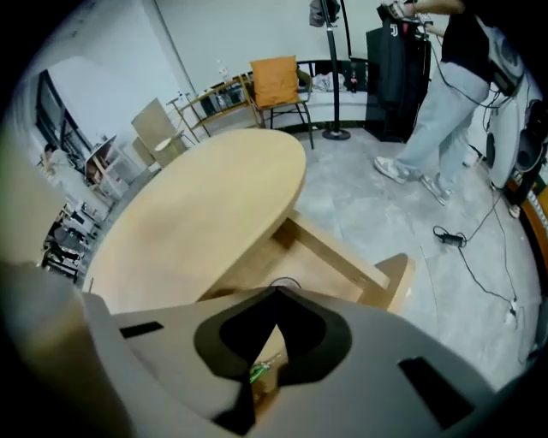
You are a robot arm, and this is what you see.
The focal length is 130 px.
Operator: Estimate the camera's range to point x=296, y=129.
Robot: 130.0 centimetres.
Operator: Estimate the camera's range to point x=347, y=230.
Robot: 54.5 centimetres.
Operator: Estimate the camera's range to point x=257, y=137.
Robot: 26.5 centimetres.
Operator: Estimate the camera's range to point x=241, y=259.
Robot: 11.8 centimetres.
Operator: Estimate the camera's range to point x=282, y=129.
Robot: 130.7 centimetres.
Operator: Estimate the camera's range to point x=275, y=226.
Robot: 13.6 centimetres.
